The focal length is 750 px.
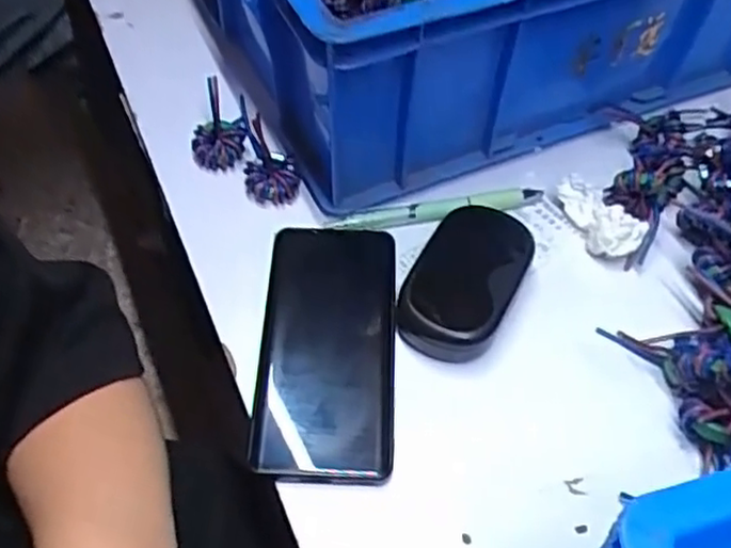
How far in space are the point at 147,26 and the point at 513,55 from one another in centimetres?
30.8

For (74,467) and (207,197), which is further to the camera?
(207,197)

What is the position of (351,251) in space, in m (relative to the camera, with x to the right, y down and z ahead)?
(-0.009, -0.015, 0.476)

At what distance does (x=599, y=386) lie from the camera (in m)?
0.434

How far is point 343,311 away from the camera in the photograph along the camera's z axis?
45.3 cm

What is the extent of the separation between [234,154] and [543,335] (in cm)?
23.5

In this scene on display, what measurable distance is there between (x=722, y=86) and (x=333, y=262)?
0.340 m

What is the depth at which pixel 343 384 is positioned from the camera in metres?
0.426

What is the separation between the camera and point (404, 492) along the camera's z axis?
0.392 m

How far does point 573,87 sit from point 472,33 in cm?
12.7

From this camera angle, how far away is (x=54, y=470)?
11.79 inches

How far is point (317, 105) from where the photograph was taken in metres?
0.500

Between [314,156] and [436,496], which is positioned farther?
[314,156]

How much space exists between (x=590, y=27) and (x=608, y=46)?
3.3cm

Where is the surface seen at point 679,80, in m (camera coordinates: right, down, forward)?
(0.234, -0.144, 0.561)

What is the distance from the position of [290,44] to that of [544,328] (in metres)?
0.231

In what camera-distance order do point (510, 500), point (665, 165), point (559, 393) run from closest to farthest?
point (510, 500), point (559, 393), point (665, 165)

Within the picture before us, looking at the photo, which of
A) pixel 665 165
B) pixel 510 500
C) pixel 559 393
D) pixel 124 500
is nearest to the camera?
pixel 124 500

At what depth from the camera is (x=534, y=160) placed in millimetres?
529

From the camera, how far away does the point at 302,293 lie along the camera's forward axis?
0.454 meters

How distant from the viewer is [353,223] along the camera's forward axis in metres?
0.481

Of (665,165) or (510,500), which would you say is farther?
(665,165)

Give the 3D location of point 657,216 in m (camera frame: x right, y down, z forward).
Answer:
(0.191, -0.037, 0.491)
